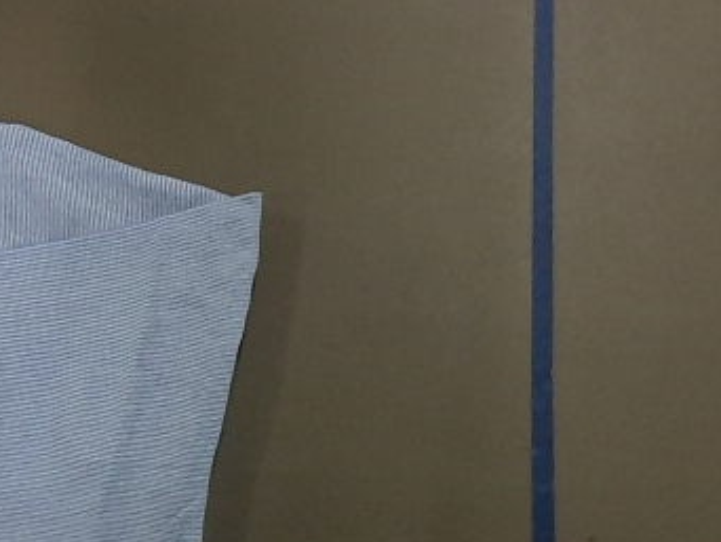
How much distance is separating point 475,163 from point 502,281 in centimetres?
6.4

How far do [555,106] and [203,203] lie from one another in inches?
7.29

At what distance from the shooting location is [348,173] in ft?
1.619

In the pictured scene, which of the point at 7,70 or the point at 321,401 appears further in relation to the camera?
the point at 7,70

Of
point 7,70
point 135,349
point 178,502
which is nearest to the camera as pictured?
point 178,502

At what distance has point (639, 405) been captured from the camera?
44.7 centimetres

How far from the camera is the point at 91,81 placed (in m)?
0.519

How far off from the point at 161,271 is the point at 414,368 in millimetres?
134

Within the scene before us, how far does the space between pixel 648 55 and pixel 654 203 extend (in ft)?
0.269

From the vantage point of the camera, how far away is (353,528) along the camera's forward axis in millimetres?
435

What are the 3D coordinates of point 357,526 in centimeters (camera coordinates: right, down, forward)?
(-0.1, 11.5, 43.5)

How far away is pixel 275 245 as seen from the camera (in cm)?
48.3

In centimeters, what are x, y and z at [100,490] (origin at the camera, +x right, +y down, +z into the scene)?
(-12.0, 10.1, 44.4)

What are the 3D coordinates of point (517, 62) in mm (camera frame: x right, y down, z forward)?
(81, -108, 510)

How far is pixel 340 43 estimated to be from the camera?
1.703 ft

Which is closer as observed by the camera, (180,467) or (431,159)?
(180,467)

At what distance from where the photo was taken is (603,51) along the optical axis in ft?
1.672

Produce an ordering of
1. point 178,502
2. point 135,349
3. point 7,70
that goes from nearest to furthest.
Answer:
point 178,502 → point 135,349 → point 7,70

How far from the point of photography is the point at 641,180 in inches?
19.08

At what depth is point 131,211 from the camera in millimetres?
493

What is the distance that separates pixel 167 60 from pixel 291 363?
0.597 ft

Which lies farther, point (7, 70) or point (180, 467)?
point (7, 70)

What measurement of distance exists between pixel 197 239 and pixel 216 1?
0.459 feet
